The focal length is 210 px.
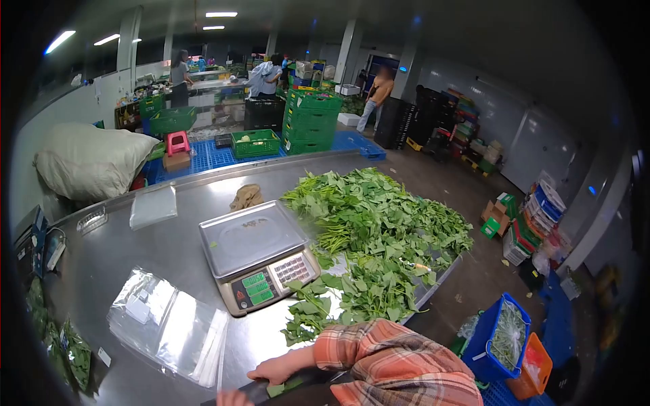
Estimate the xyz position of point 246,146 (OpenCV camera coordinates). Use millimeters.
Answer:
(-965, -663, 2237)

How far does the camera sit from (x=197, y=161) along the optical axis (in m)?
2.096

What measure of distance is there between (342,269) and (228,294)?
424 mm

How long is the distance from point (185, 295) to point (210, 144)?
8.340 feet

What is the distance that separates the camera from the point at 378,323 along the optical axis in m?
0.310

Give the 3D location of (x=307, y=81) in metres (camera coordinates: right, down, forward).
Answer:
(-0.658, -3.623, 5.425)

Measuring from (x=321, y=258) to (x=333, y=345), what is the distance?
0.453 meters

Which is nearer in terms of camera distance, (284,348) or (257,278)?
(284,348)

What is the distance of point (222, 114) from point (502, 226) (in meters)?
5.246

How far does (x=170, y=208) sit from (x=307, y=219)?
2.054 ft

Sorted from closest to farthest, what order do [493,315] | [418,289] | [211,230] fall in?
[211,230] → [418,289] → [493,315]

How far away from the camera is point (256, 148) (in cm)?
230.6

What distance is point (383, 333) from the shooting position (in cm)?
27.6

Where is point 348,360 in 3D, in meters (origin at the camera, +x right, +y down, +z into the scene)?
(0.034, 0.275, 0.288)

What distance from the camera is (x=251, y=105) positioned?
2.774 m

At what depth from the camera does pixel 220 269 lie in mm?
526

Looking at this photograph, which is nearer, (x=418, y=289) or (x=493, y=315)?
(x=418, y=289)

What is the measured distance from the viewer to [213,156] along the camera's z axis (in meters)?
2.240

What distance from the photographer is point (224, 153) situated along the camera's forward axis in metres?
2.369

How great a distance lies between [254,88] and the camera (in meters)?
2.956

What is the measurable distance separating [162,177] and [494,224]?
414.8 centimetres

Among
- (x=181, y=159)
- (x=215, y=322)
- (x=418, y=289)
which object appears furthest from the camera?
(x=181, y=159)
